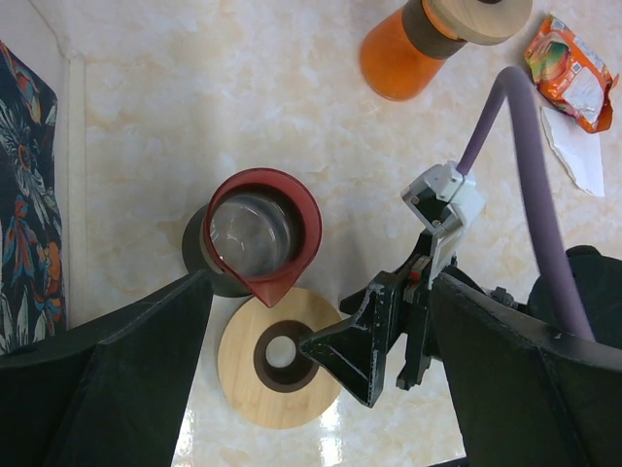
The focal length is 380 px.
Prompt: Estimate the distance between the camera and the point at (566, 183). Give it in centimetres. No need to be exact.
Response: approx. 53 cm

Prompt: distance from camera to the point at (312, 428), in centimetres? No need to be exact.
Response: approx. 35 cm

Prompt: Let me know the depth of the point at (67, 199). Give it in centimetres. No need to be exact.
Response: approx. 30 cm

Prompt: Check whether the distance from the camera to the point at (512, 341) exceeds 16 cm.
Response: nope

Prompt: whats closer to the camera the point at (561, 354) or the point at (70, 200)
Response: the point at (561, 354)

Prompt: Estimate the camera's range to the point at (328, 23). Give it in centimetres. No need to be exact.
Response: approx. 42 cm

